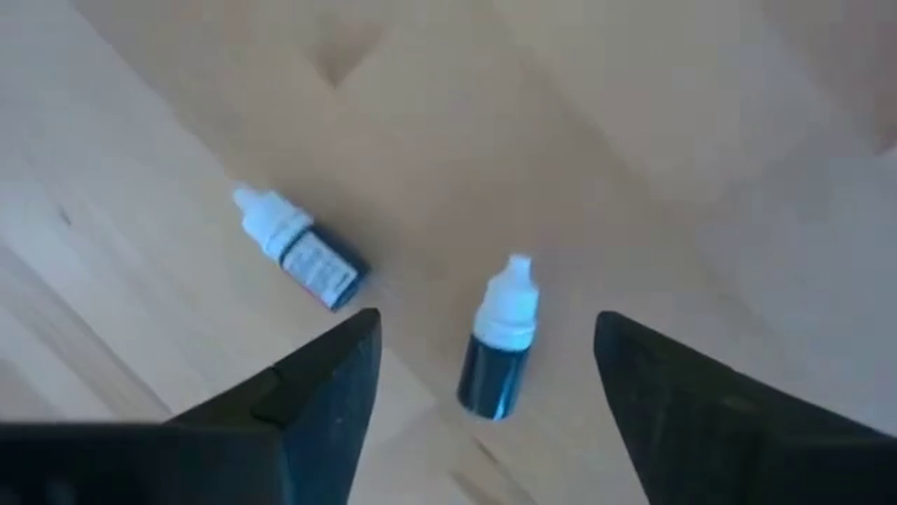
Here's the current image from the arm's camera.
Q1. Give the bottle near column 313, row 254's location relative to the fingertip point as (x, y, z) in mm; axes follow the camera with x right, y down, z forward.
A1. (-50, -17, 24)

